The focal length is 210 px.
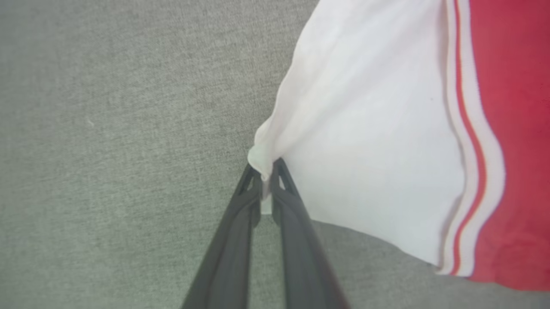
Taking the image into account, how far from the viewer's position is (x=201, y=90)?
0.385ft

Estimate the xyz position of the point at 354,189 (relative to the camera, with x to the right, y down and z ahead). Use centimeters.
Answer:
(4.2, 2.1, 10.7)

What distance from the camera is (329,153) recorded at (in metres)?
0.107

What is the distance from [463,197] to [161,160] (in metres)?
0.164

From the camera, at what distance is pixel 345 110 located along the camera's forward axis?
0.107m

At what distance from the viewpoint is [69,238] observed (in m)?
0.117

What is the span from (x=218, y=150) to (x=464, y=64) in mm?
138

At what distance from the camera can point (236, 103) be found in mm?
115

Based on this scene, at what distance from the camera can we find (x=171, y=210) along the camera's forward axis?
0.114m

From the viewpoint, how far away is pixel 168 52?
121mm

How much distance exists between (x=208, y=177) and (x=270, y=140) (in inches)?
1.58

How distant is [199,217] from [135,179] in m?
0.043

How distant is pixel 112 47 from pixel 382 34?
6.10 inches

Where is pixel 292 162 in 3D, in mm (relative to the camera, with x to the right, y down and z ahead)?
(10, 7, 106)

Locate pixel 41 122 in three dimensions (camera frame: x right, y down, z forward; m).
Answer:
(-0.146, -0.016, 0.124)

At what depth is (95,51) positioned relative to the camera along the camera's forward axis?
0.125 meters

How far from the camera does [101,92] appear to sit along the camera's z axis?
0.400 ft

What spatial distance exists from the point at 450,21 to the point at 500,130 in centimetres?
6.4
